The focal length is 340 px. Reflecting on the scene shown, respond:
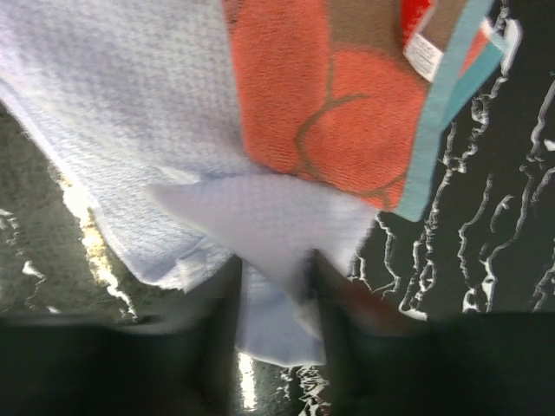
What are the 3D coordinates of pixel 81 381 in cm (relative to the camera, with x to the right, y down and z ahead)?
(-2.1, 1.8, 3.6)

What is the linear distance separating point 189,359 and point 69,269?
15.8cm

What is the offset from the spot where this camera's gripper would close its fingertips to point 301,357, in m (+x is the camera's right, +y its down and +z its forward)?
(0.012, 0.054, 0.020)

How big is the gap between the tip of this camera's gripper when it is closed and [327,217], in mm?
28

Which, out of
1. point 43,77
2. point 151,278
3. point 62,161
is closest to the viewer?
point 43,77

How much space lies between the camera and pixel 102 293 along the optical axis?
197 millimetres

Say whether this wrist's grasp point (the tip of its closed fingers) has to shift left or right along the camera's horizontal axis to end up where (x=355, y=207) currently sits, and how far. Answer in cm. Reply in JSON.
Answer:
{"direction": "right", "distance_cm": 3.7}

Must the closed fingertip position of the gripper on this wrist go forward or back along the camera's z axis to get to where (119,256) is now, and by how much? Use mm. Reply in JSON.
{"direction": "forward", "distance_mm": 34}

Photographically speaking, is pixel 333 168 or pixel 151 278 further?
pixel 151 278

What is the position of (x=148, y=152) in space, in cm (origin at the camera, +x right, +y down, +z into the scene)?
(-5.8, -2.6, 14.9)

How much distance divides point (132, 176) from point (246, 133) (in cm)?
6.5

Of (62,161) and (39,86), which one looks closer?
(39,86)

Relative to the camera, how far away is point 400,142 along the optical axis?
163 millimetres

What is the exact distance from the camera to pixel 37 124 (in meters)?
0.15

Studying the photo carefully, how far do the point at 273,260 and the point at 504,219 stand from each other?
0.18m

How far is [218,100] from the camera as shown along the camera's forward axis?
0.15 m

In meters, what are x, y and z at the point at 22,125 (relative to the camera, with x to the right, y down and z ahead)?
(-0.118, -0.039, 0.153)

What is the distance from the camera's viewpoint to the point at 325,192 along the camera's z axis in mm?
155

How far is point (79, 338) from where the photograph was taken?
3.6 cm

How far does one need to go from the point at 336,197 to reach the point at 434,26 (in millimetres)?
91

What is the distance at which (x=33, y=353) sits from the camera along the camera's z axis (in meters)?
0.03

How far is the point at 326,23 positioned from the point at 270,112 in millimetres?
42

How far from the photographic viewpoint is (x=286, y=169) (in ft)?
0.50

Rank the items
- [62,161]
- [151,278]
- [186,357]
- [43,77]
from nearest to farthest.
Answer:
[186,357] < [43,77] < [62,161] < [151,278]

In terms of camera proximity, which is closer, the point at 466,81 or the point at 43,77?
the point at 43,77

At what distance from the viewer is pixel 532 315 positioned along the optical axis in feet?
0.11

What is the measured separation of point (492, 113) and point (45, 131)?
0.24 meters
